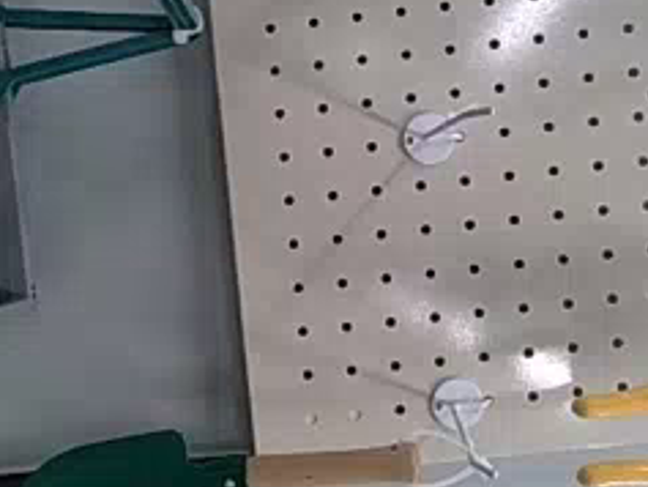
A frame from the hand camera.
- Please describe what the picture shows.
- The picture shows a pale pegboard with two hooks on round white bases, a dark green object with a tan wooden handle below, yellow handle-like objects at the lower right, and a grey surface with green bars on the left.
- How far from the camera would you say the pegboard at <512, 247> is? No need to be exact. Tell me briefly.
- The pegboard at <512, 247> appears at a camera distance of 16 inches.
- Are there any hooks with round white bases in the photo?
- Yes, there are.
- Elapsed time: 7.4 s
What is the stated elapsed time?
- The stated elapsed time is 7.4 seconds.
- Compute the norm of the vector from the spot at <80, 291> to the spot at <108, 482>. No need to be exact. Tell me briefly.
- A string stretched from the spot at <80, 291> to the spot at <108, 482> would measure 6 inches.
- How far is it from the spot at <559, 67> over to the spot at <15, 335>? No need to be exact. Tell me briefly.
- The spot at <15, 335> lies at a distance from the spot at <559, 67> of about 17 inches.
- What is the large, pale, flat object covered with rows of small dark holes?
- A pegboard.
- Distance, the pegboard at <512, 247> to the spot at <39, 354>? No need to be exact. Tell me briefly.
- The spot at <39, 354> lies at a distance from the pegboard at <512, 247> of about 13 inches.
